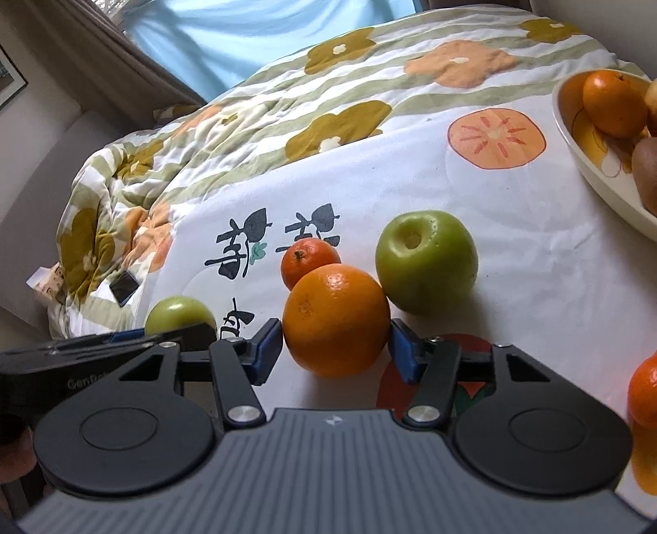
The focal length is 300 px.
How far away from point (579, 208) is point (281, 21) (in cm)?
147.9

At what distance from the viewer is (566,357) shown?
115 millimetres

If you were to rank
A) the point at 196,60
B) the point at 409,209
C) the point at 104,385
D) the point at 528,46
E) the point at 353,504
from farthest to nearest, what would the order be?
the point at 196,60, the point at 528,46, the point at 409,209, the point at 104,385, the point at 353,504

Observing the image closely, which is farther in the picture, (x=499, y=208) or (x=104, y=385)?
(x=499, y=208)

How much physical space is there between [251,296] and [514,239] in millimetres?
185

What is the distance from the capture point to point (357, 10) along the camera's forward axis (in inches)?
42.88

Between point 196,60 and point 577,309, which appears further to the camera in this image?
point 196,60

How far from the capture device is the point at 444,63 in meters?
0.622

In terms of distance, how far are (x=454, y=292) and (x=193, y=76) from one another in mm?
1674

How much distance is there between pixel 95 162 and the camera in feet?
2.504

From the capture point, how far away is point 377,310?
0.123 metres

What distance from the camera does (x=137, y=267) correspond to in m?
0.702

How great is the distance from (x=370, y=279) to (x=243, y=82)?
3.906ft

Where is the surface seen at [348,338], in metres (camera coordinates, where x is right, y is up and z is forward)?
(0.007, -0.034, 0.117)

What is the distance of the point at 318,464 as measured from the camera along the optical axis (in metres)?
0.043

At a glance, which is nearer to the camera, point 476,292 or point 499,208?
point 476,292

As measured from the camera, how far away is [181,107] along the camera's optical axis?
4.360ft

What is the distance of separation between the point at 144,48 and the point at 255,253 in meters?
1.618

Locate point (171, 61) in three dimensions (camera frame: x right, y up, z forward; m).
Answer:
(-0.822, 0.978, 1.190)

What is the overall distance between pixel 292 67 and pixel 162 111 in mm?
860

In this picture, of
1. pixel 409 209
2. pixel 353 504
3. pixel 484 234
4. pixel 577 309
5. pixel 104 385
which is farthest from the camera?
pixel 409 209

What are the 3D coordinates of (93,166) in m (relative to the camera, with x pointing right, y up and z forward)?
(-0.781, 0.279, 0.749)

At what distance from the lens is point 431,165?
8.71 inches
